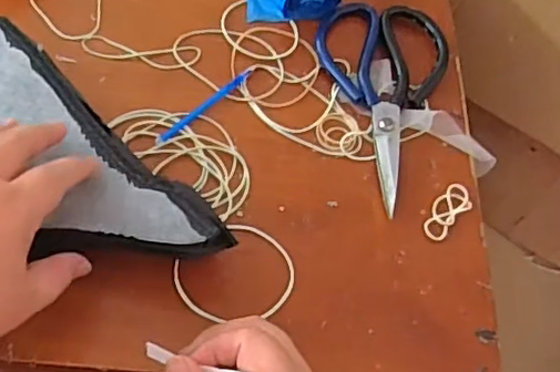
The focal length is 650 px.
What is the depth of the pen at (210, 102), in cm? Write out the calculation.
Edge pixels: (156, 144), (252, 70)
Actual size across the line of sight ≈ 9.2 cm
Size in pixels = √((252 - 156)² + (144 - 70)²) = 121 px
Distance = focal length × actual size / size in pixels = 650 × 9.2 / 121 = 49.4 cm
